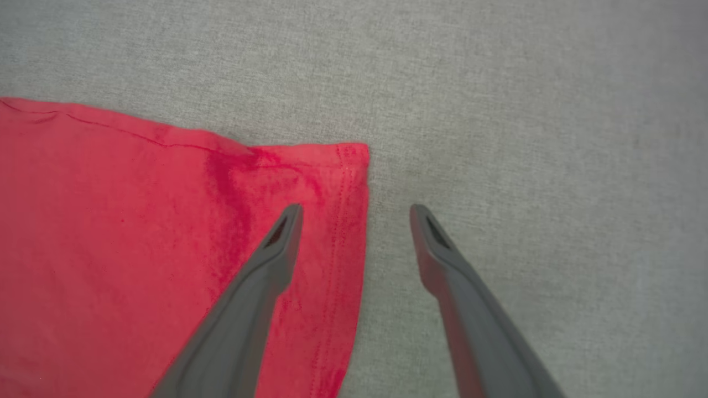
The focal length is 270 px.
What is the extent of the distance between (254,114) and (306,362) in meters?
0.143

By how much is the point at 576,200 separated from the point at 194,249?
0.726 ft

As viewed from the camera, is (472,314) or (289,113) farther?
(289,113)

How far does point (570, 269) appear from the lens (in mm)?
153

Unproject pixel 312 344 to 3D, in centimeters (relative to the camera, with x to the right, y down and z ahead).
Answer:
(-2.1, 8.0, 14.3)

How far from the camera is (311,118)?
0.527 ft

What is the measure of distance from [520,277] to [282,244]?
0.457 ft

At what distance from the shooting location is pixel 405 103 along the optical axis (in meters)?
0.164

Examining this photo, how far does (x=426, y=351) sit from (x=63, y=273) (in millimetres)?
212

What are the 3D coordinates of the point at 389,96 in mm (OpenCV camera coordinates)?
(23, -60, 164)

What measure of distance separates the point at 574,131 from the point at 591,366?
0.462ft

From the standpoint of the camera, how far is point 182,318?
0.474 ft

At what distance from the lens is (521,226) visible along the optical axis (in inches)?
6.11

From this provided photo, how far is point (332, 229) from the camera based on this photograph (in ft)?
0.487

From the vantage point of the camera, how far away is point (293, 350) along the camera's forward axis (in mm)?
143

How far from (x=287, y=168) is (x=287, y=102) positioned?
0.042m

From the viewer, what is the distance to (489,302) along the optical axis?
69 millimetres

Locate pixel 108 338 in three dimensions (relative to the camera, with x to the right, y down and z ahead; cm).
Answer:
(-13.8, 8.1, 14.6)

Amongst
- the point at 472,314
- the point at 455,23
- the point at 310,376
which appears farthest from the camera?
the point at 455,23

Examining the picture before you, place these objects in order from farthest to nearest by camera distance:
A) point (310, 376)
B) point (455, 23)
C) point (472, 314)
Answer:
point (455, 23), point (310, 376), point (472, 314)

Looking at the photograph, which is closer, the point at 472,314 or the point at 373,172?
the point at 472,314

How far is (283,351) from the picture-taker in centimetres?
14.3
